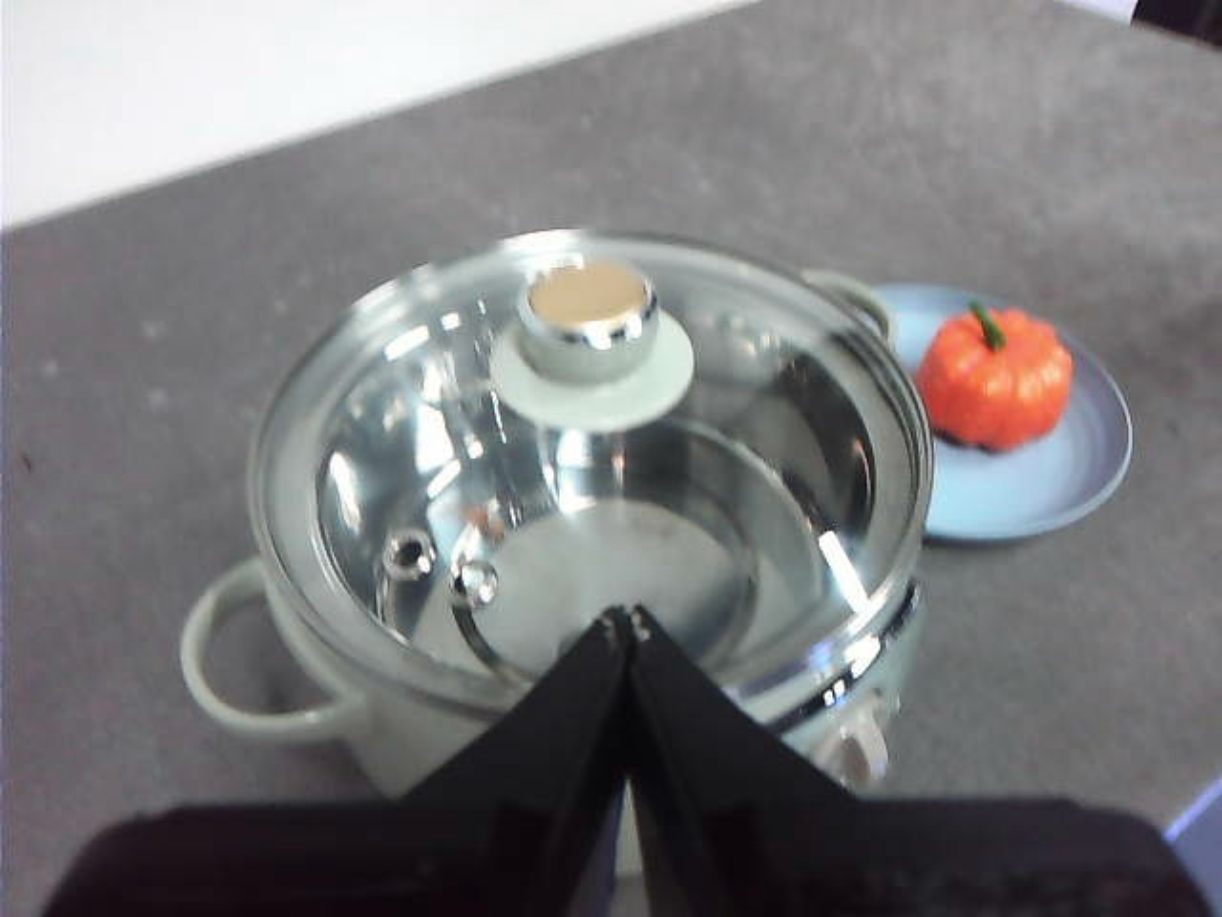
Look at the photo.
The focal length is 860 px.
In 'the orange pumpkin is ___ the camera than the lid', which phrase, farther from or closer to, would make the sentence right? Farther from.
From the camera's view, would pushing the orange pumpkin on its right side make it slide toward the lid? Yes.
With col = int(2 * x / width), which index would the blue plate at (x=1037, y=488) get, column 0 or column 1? Column 1.
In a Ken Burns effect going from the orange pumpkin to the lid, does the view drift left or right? Left.
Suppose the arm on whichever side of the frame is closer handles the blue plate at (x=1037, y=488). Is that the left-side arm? No.
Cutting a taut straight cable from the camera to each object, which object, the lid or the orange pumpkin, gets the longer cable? The orange pumpkin.
